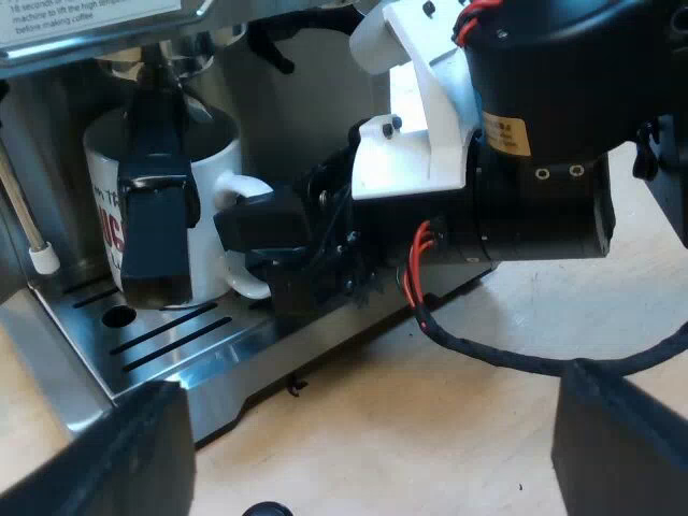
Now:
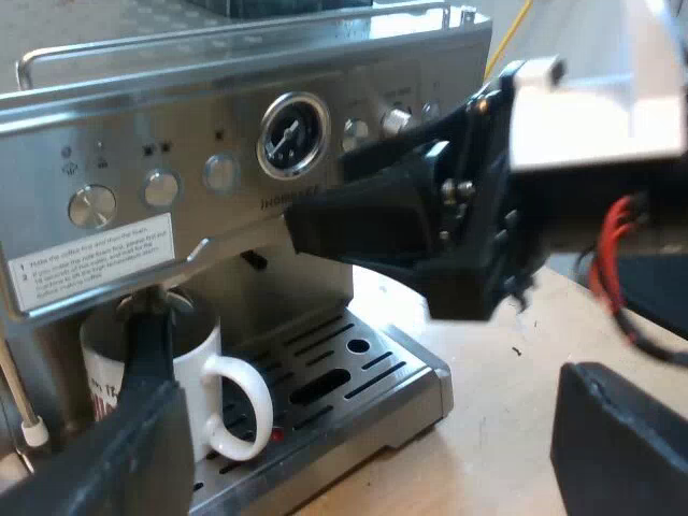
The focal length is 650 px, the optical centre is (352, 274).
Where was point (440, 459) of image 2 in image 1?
[488, 312]
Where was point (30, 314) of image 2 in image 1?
[9, 55]
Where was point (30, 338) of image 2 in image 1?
[30, 146]
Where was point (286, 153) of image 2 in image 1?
out of view
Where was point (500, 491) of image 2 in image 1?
[555, 343]
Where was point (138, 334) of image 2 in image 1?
[143, 110]
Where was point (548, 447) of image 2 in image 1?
[608, 301]
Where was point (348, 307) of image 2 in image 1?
hidden
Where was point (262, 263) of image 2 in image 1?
[289, 68]
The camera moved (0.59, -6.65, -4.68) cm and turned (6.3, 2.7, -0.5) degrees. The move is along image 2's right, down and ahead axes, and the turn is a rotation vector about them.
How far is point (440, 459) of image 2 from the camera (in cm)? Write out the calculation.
In image 1: (488, 312)
Lens distortion: small
With the camera's turn undone = (488, 312) rotated by (-6.3, -2.7, 0.5) degrees = (457, 385)
Parallax in y = 385 - 459 = -74 px
Pixels from centre = 385 - 274 = 111 px
Depth = (focal length * move down - pixels from centre * move ahead) / parallax = (650 * (-6.65) - 111 * (-4.68)) / (-74) = (-4322.5 - (-519.48)) / (-74) = -3803.02 / (-74) = 51.4 cm
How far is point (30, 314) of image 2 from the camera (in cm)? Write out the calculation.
In image 1: (9, 55)
Lens distortion: small
With the camera's turn undone = (9, 55) rotated by (-6.3, -2.7, 0.5) degrees = (-18, 124)
Parallax in y = 124 - 314 = -190 px
Pixels from centre = 124 - 274 = -150 px
Depth = (focal length * move down - pixels from centre * move ahead) / parallax = (650 * (-6.65) - (-150) * (-4.68)) / (-190) = (-4322.5 - 702) / (-190) = -5024.5 / (-190) = 26.4 cm
